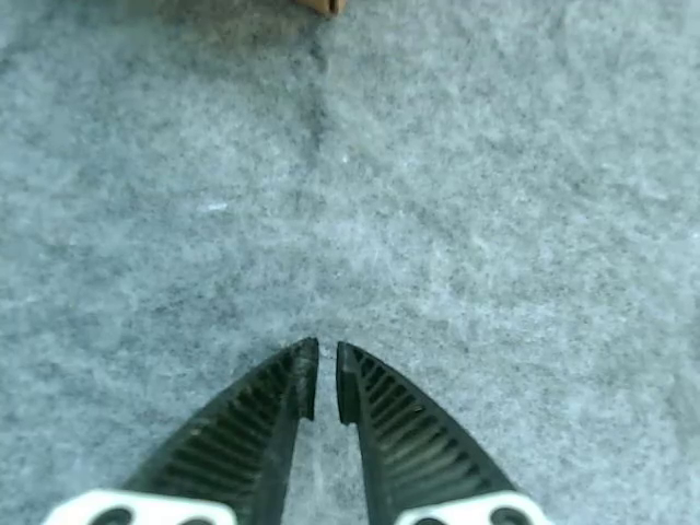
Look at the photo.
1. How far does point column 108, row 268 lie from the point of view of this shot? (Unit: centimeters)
12.9
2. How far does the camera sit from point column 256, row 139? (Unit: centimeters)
13.8
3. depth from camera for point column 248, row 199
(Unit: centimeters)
13.5
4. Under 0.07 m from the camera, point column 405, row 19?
No.
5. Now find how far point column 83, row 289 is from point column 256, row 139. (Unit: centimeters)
6.0
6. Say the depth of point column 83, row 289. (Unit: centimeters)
12.8
